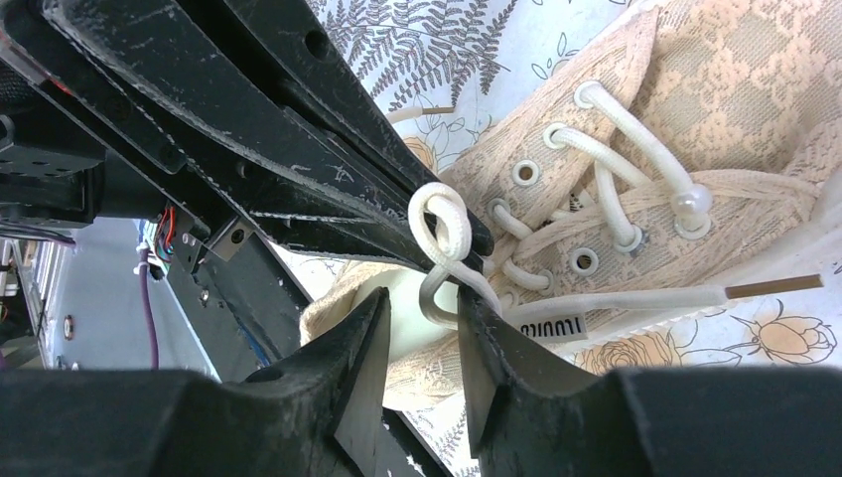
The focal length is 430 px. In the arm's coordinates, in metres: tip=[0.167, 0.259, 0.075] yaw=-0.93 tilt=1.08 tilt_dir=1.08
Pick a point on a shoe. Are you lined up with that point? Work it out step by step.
Shoe: at (691, 108)
Spot straight below the gripper: (516, 287)
Offset right in the image ≈ 0.078 m
Offset up in the image ≈ 0.059 m
Image right, in the arm's axes = (cos(yaw), sin(yaw)) = (cos(-0.93), sin(-0.93)) = (0.598, -0.802)
Image up, in the arm's axes = (-sin(yaw), cos(yaw)) = (0.802, 0.598)
Move = offset right · image right + offset up · image up = 0.078 · (0.598, -0.802) + 0.059 · (0.802, 0.598) = (0.094, -0.027) m
New position = tip + move = (0.167, 0.259) + (0.094, -0.027) = (0.261, 0.232) m
Length of the move = √(0.094² + (-0.027)²) = 0.098 m
Lined up (within 0.02 m)? 0.098 ≥ 0.02, so no
